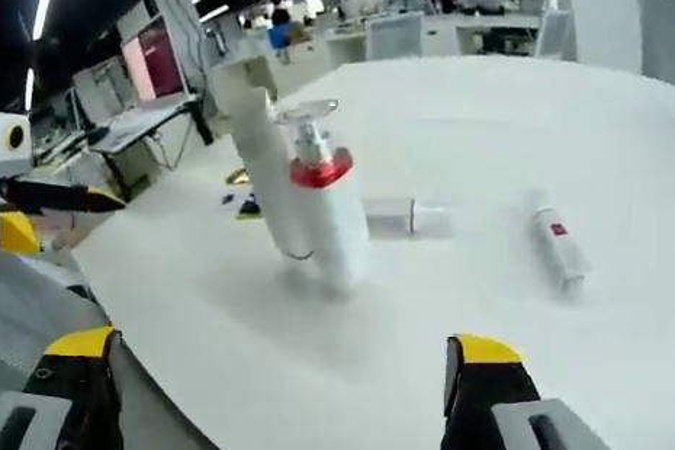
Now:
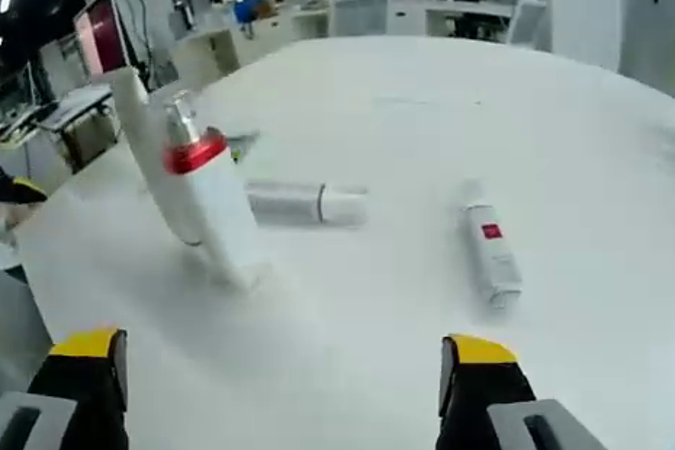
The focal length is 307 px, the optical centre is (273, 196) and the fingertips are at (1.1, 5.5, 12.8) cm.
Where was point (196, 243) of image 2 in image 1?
[305, 256]
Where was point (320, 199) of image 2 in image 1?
[412, 213]
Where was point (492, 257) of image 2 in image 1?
[562, 251]
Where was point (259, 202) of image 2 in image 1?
[367, 216]
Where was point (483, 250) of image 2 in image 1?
[555, 247]
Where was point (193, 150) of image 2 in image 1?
[326, 168]
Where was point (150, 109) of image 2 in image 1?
[277, 126]
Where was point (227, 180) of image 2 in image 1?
[351, 195]
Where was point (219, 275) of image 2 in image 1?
[328, 285]
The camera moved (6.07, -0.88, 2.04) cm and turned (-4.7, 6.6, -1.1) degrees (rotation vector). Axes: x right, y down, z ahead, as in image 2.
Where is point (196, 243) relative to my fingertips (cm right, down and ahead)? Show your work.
In image 1: (305, 256)
Lens distortion: small
Corrected for the turn = (305, 256) rotated by (4.7, -6.6, 1.1) degrees = (268, 230)
Disparity in x = 268 - 196 = 72 px
Pixels from centre = 268 - 273 = -5 px
Depth = (focal length * move right - pixels from centre * move ahead) / disparity = (307 * 6.07 - (-5) * 2.04) / 72 = (1863.49 - (-10.2)) / 72 = 1873.69 / 72 = 26.0 cm
Right of the camera: about -6.7 cm
Down from the camera: about 4.1 cm
From the fingertips = (right, down, depth) - fingertips = (-6.7, 4.1, 26.0) - (1.1, 5.5, 12.8) = (-7.8, -1.4, 13.2) cm
Between the fingers? no
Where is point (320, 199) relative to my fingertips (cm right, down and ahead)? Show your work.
In image 1: (412, 213)
Lens distortion: too large to triangulate
Depth by eye: about 27.5 cm
Right of the camera = (x - centre x) * depth / focal length = (320 - 273) * 27.5 / 307 = 4.2 cm
Down from the camera = (y - centre y) * depth / focal length = (199 - 196) * 27.5 / 307 = 0.3 cm
From the fingertips = (right, down, depth) - fingertips = (4.2, 0.3, 27.5) - (1.1, 5.5, 12.8) = (3.1, -5.2, 14.7) cm
Between the fingers? no
